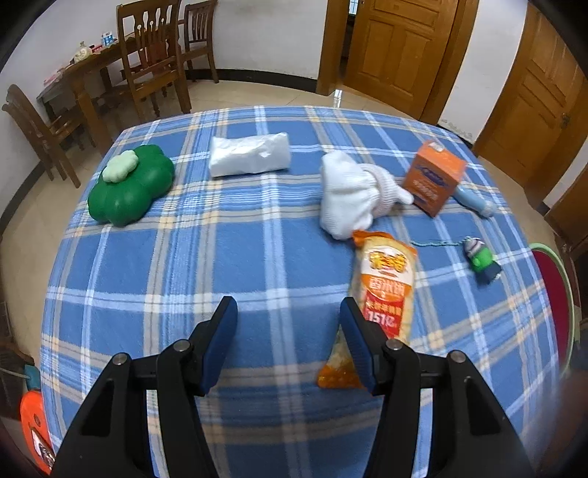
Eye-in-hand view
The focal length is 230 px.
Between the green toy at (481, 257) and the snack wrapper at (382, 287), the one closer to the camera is the snack wrapper.
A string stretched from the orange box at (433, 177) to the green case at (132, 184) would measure 25.4 cm.
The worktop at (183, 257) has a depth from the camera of 14.9 cm.
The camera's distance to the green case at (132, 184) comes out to 15.3 cm.
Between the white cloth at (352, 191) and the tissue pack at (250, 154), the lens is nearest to the white cloth.
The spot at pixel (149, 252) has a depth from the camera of 14.9 cm.
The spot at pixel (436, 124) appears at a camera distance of 129.0 cm.
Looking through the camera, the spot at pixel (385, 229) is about 17.1 cm away.
